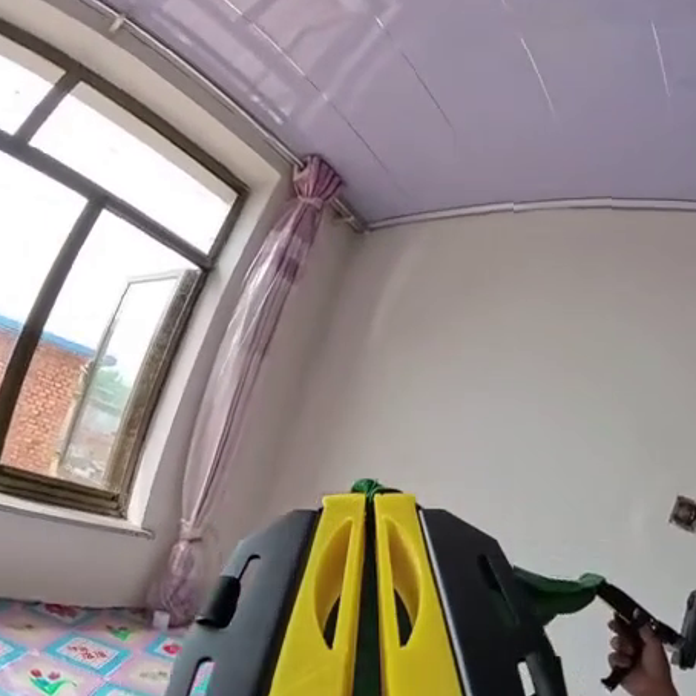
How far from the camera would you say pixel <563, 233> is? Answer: 1.85 metres
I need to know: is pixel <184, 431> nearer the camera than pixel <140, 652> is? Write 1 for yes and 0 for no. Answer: 0
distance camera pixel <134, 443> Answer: 1.91 metres
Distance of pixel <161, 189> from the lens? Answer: 2.16 metres
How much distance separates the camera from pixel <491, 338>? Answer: 1.81 metres
